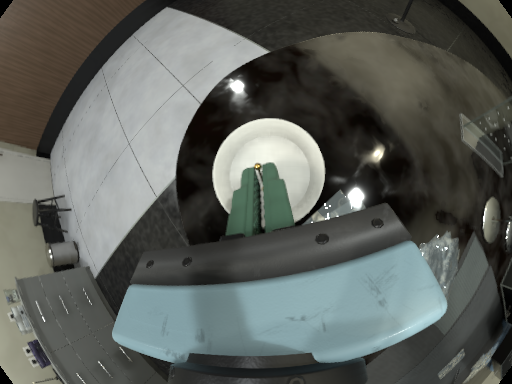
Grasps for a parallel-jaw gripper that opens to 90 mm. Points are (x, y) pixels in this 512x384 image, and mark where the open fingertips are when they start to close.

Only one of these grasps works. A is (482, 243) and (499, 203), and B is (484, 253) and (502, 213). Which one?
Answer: A

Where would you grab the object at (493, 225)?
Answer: [[485, 196], [495, 242]]

